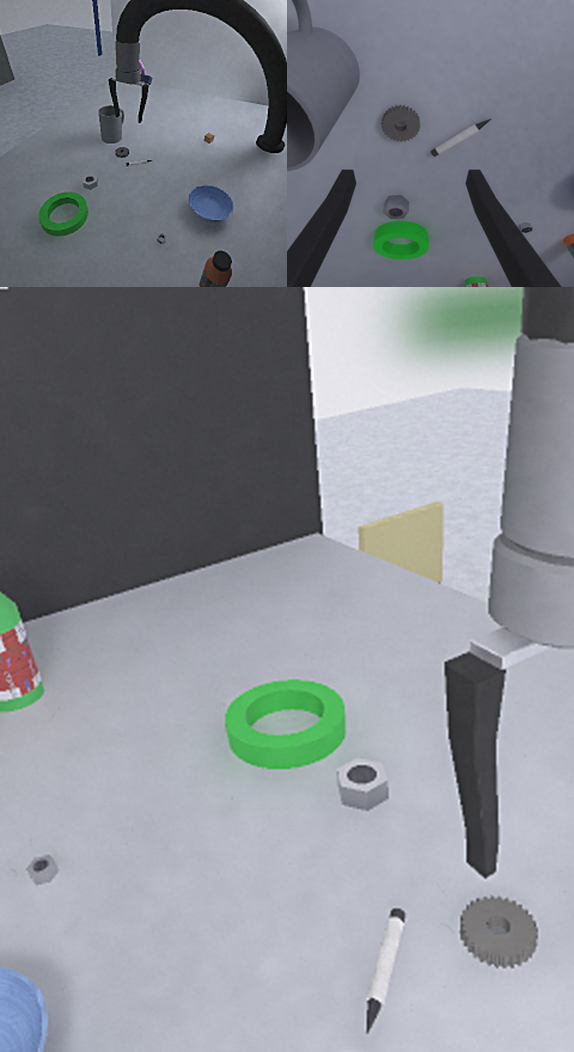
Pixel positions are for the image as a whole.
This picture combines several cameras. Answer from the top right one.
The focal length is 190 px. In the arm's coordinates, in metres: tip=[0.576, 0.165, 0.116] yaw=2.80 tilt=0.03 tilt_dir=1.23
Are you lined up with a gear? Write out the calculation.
Gear: pixel (401, 116)
Where the gripper would land: (411, 99)
Error right in the picture: about -0.011 m
Error up in the picture: about -0.017 m
Picture right, in the arm's axes = (cos(yaw), sin(yaw)) = (cos(2.80), sin(2.80)) = (-0.942, 0.335)
Picture up, in the arm's axes = (-sin(yaw), cos(yaw)) = (-0.335, -0.942)
Move = error right * picture right + error up * picture up = -0.011 * (-0.942, 0.335) + (-0.017) * (-0.335, -0.942) = (0.016, 0.012) m
Goal = tip + move = (0.576, 0.165) + (0.016, 0.012) = (0.592, 0.177) m
Distance to move = sqrt(0.016^2 + 0.012^2) = 0.02000 m
Lined up (within 0.02 m)? 0.02000 >= 0.02, so no
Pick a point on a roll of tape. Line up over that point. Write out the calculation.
Roll of tape: pixel (401, 232)
Where the gripper would land: (411, 99)
Error right in the picture: about -0.017 m
Error up in the picture: about -0.252 m
Picture right, in the arm's axes = (cos(yaw), sin(yaw)) = (cos(2.80), sin(2.80)) = (-0.942, 0.335)
Picture up, in the arm's axes = (-sin(yaw), cos(yaw)) = (-0.335, -0.942)
Move = error right * picture right + error up * picture up = -0.017 * (-0.942, 0.335) + (-0.252) * (-0.335, -0.942) = (0.100, 0.232) m
Goal = tip + move = (0.576, 0.165) + (0.100, 0.232) = (0.676, 0.397) m
Distance to move = sqrt(0.100^2 + 0.232^2) = 0.253 m
Already lined up (within 0.02 m)? 0.253 >= 0.02, so no
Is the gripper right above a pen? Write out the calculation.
Pen: pixel (458, 138)
Where the gripper would land: (411, 99)
Error right in the picture: about 0.061 m
Error up in the picture: about -0.049 m
Picture right, in the arm's axes = (cos(yaw), sin(yaw)) = (cos(2.80), sin(2.80)) = (-0.942, 0.335)
Picture up, in the arm's axes = (-sin(yaw), cos(yaw)) = (-0.335, -0.942)
Move = error right * picture right + error up * picture up = 0.061 * (-0.942, 0.335) + (-0.049) * (-0.335, -0.942) = (-0.041, 0.067) m
Goal = tip + move = (0.576, 0.165) + (-0.041, 0.067) = (0.535, 0.232) m
Distance to move = sqrt((-0.041)^2 + 0.067^2) = 0.079 m
Lined up (within 0.02 m)? 0.079 >= 0.02, so no
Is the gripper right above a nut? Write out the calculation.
Nut: pixel (396, 204)
Where the gripper would land: (411, 99)
Error right in the picture: about -0.023 m
Error up in the picture: about -0.174 m
Picture right, in the arm's axes = (cos(yaw), sin(yaw)) = (cos(2.80), sin(2.80)) = (-0.942, 0.335)
Picture up, in the arm's axes = (-sin(yaw), cos(yaw)) = (-0.335, -0.942)
Move = error right * picture right + error up * picture up = -0.023 * (-0.942, 0.335) + (-0.174) * (-0.335, -0.942) = (0.080, 0.156) m
Goal = tip + move = (0.576, 0.165) + (0.080, 0.156) = (0.656, 0.321) m
Distance to move = sqrt(0.080^2 + 0.156^2) = 0.175 m
Lined up (within 0.02 m)? 0.175 >= 0.02, so no
